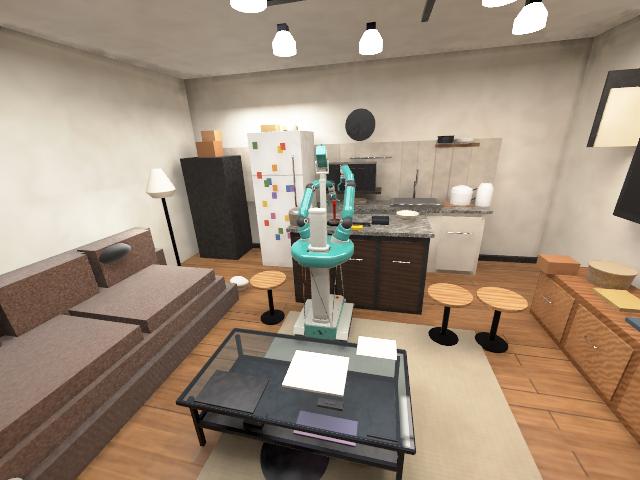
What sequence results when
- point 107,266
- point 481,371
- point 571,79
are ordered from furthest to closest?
point 571,79 > point 107,266 > point 481,371

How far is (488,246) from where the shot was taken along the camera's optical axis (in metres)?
4.04

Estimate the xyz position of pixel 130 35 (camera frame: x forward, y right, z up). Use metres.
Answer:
(2.486, -1.759, 1.898)

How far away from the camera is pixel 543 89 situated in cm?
326.5

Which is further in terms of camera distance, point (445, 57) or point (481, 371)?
point (445, 57)

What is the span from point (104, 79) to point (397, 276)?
153.94 inches

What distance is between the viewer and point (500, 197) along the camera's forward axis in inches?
148.77

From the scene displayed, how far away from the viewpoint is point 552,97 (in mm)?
3272

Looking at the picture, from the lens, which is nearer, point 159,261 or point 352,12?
point 352,12

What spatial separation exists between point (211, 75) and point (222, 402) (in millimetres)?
4371

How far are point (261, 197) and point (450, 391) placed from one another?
119.42 inches

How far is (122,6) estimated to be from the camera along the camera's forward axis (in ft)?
6.47

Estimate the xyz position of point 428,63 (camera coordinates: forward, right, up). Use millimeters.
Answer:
(3430, 1390, 2261)

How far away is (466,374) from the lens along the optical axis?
6.842ft

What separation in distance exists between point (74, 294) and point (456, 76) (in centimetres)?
475.1

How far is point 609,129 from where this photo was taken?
2.41 m

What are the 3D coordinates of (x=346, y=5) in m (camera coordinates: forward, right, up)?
(2.087, 0.207, 1.828)

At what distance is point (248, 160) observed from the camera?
14.058ft

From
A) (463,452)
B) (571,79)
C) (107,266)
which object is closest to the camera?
(463,452)

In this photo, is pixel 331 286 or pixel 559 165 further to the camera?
pixel 559 165

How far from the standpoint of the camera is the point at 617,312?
190.1 centimetres

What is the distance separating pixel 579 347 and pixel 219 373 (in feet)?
8.78

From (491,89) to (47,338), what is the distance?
16.699 feet
